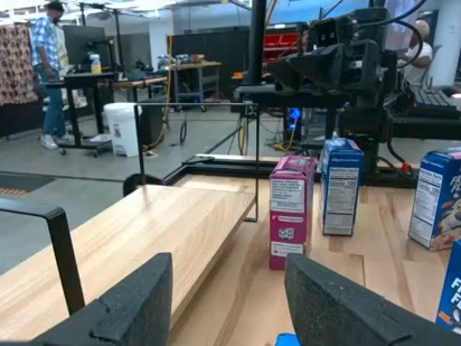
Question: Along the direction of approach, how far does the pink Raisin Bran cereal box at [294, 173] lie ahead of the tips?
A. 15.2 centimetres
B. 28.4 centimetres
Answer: B.

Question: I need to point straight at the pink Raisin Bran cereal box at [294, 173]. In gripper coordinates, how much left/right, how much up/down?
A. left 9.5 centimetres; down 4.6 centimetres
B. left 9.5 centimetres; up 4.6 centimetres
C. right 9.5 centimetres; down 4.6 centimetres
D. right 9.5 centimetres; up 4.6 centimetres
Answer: C.

